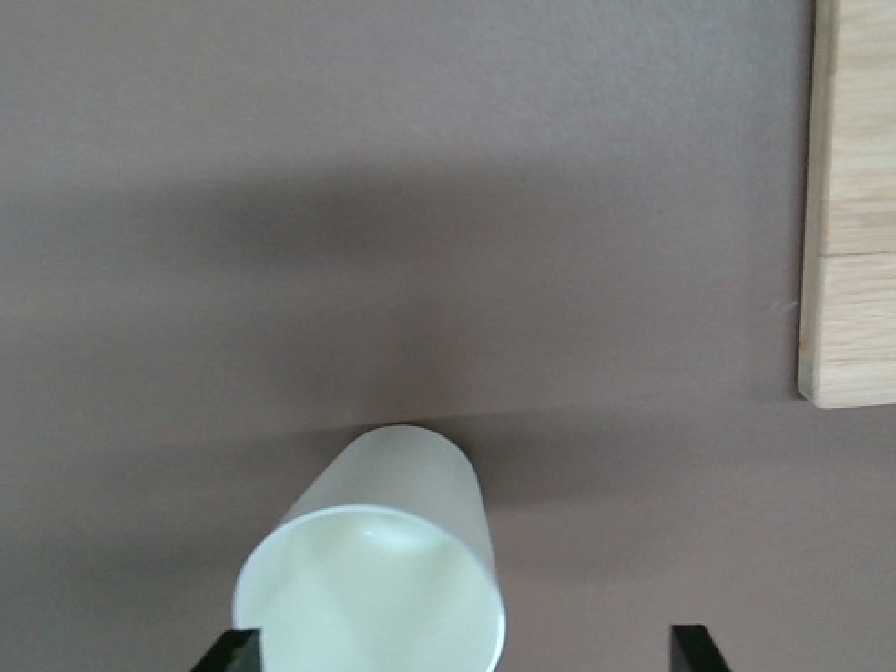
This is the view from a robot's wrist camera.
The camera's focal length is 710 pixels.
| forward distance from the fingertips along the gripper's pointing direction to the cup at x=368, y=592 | 8.7 centimeters |
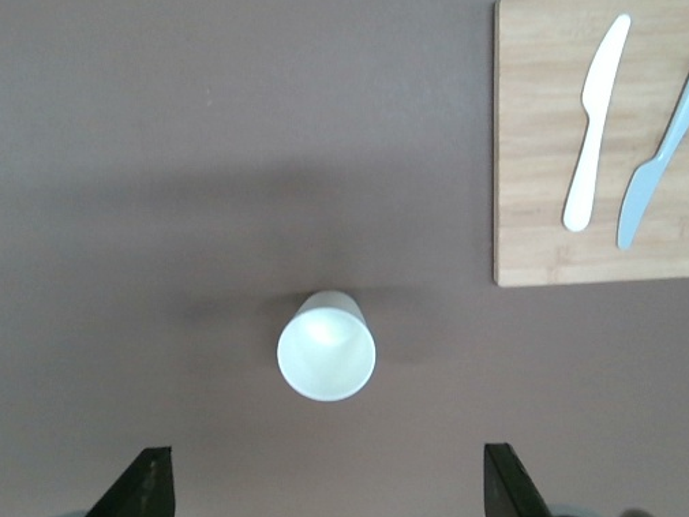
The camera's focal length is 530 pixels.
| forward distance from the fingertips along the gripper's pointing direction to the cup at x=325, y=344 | 31.8 centimeters |
